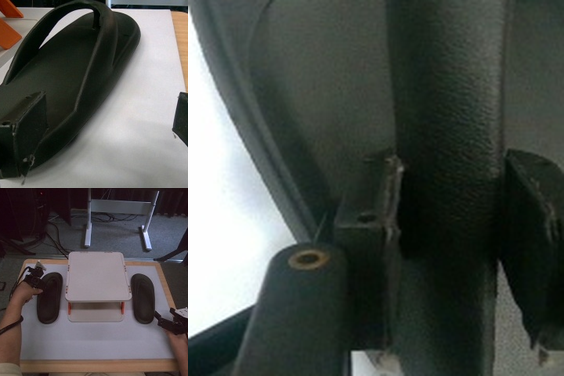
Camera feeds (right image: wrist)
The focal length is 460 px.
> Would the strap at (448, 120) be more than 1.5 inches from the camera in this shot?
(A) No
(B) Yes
B
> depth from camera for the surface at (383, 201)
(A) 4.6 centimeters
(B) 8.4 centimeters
B
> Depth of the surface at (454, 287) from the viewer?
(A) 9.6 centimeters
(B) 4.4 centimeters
A
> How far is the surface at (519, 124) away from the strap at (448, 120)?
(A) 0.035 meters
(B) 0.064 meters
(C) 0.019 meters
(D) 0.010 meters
B
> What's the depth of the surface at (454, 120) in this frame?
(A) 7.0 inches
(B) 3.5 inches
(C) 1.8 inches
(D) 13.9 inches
B
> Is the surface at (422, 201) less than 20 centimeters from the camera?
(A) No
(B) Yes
B
